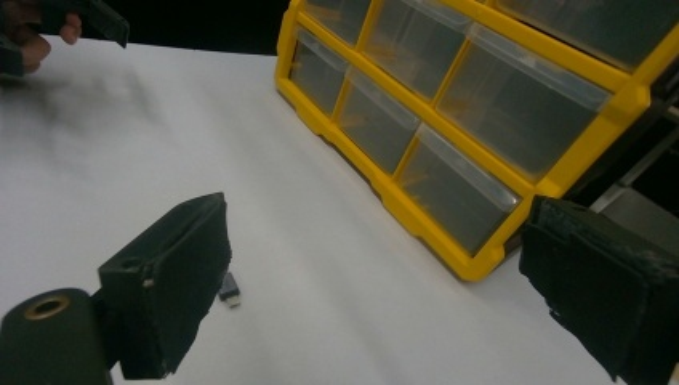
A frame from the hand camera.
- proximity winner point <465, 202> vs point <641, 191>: Point <465, 202>
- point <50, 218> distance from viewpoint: 25.9 cm
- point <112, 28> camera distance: 31.5 cm
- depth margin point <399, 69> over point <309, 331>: 10.3 cm
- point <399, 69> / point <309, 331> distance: 26.4 cm
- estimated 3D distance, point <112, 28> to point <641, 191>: 168.1 cm
